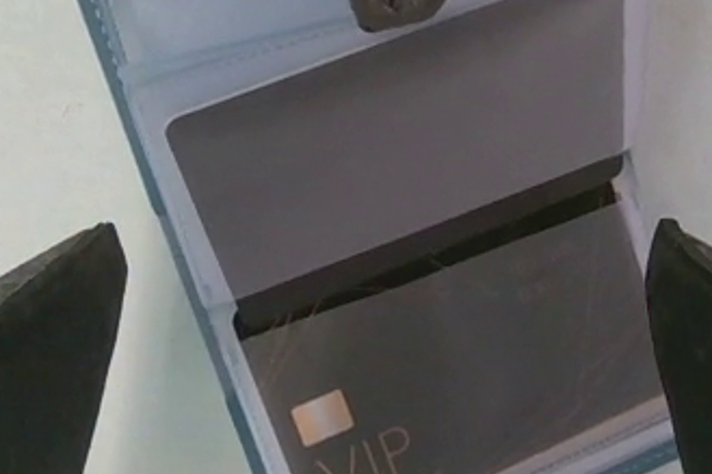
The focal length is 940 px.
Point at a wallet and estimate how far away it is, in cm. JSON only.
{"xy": [392, 174], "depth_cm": 18.0}
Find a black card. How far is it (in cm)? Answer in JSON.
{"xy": [455, 371], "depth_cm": 19.5}
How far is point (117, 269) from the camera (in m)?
0.149
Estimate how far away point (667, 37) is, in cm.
21.5
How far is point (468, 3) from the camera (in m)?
0.172
